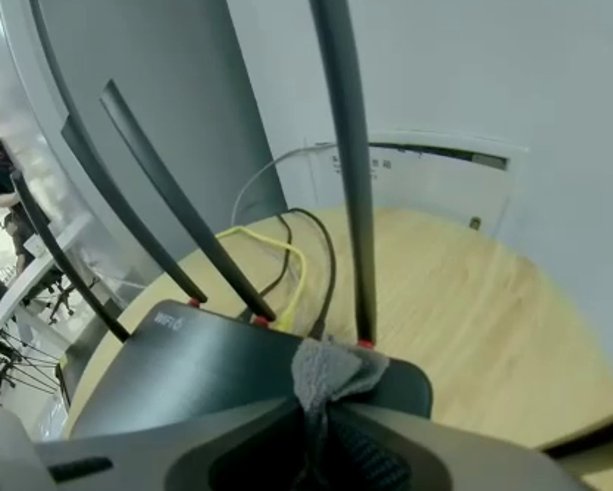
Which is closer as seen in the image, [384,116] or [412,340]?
[412,340]

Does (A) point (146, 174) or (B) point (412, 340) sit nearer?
(A) point (146, 174)

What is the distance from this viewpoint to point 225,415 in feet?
0.224

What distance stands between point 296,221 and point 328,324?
19.4 centimetres

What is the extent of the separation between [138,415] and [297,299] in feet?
0.545

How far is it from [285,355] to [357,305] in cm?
5.8

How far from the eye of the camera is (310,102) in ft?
1.128

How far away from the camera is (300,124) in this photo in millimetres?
379

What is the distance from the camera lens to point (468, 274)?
7.85 inches

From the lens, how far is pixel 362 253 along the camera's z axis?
92 mm

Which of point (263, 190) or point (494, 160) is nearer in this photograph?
point (494, 160)

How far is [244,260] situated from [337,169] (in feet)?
0.735

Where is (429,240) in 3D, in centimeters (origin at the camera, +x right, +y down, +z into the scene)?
(15.2, -1.0, 25.4)

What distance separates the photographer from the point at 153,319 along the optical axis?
184 mm

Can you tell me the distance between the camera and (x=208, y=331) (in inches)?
6.25

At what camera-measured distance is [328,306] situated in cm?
19.1

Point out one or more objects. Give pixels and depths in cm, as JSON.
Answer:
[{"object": "cloth", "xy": [328, 372], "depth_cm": 9.3}]

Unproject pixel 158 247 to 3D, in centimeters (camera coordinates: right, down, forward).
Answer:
(-13.0, -0.2, 17.7)
